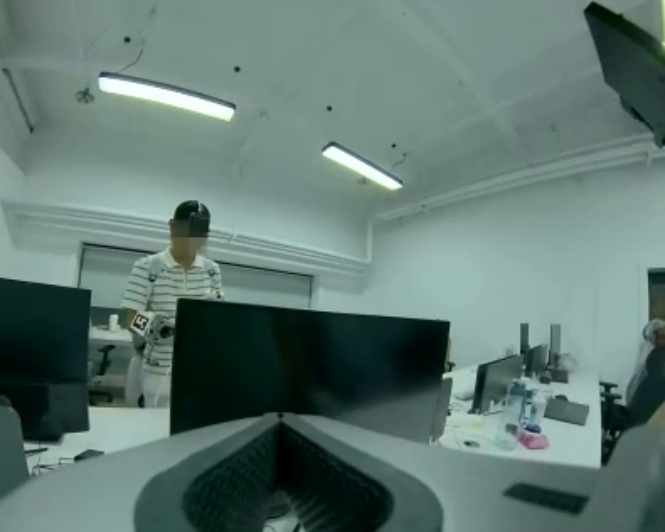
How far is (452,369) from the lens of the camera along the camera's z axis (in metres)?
3.197

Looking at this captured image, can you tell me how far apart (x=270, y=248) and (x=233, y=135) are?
5.110 ft

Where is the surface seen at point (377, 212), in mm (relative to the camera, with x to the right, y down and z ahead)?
(786, -905, 4414)

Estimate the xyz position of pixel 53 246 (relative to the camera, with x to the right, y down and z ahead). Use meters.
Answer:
(-3.326, -0.337, 1.946)

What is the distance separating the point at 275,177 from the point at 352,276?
2240mm

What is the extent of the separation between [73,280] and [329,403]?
3522mm

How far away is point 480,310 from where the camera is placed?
3.165 metres

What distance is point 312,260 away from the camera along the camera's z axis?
151.76 inches

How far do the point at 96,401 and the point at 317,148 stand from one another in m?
4.112

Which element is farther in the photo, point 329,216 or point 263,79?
point 329,216

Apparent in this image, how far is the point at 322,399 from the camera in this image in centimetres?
40.0

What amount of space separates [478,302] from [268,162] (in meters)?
3.393

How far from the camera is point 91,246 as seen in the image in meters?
2.364

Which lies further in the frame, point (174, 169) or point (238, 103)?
point (174, 169)

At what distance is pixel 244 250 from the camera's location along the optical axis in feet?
10.813

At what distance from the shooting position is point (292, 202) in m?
3.815

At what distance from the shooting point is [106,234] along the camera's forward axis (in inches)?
91.83

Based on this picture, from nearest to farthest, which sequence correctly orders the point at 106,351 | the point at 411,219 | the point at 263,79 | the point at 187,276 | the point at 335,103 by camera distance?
the point at 187,276 < the point at 106,351 < the point at 263,79 < the point at 335,103 < the point at 411,219

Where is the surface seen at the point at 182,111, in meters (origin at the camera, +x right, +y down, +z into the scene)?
(-1.610, -1.829, 2.367)

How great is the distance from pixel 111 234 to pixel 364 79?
3313 mm

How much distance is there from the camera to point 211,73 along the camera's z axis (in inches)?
80.06

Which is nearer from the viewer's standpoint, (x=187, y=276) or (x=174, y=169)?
(x=187, y=276)

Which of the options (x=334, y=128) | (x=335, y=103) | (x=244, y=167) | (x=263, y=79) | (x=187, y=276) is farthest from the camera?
(x=244, y=167)
